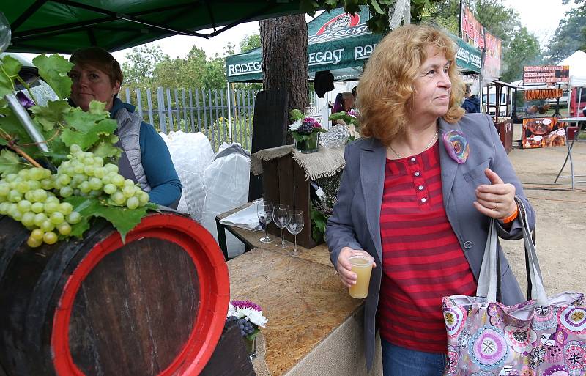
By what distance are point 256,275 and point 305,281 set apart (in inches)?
10.7

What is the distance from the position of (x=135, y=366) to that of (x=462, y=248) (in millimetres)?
1080

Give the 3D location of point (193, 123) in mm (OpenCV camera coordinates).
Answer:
(-1975, -1273, 7797)

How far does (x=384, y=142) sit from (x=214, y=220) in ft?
10.2

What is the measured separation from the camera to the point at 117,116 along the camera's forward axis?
187 cm

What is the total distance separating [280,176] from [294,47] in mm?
2274

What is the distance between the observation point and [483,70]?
32.1 feet

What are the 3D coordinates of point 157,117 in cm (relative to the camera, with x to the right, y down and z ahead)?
(-255, -132, 740)

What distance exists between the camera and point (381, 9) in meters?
2.12

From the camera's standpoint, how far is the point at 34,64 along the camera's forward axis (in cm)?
74

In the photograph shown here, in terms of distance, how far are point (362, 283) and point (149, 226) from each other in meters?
0.94

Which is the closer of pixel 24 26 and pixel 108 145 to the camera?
pixel 108 145

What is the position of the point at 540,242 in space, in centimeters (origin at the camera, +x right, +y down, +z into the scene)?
(282, 62, 450)

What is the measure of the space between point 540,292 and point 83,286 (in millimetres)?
1163

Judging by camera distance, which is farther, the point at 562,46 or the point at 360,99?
the point at 562,46

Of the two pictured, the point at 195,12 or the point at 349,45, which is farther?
the point at 349,45

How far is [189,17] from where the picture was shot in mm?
3115

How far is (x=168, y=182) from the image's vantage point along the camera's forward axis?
1965 millimetres

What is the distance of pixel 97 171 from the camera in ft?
2.15

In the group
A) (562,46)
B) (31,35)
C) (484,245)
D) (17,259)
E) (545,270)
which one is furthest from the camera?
(562,46)

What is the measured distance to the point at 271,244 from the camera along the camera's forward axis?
2.51m

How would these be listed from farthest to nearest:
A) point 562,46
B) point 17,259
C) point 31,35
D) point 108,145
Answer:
point 562,46, point 31,35, point 108,145, point 17,259

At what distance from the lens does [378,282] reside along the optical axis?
1463 millimetres
